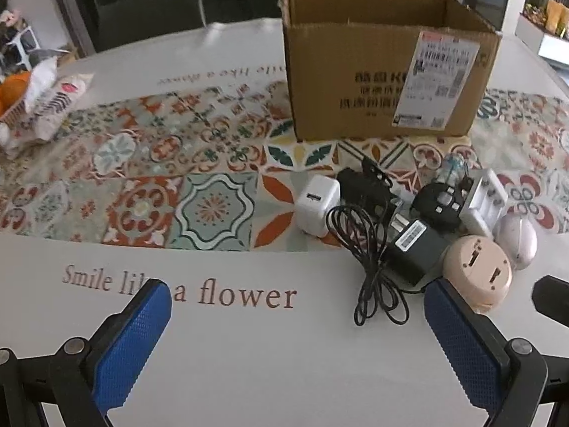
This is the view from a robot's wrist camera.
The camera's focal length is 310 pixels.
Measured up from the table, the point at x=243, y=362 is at 0.0 inches.
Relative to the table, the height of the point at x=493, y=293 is 1.4 inches.
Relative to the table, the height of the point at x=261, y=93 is 0.0 inches.
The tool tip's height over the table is 5.5 inches.
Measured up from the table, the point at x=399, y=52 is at 4.9 inches.
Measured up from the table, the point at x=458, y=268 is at 1.5 inches.
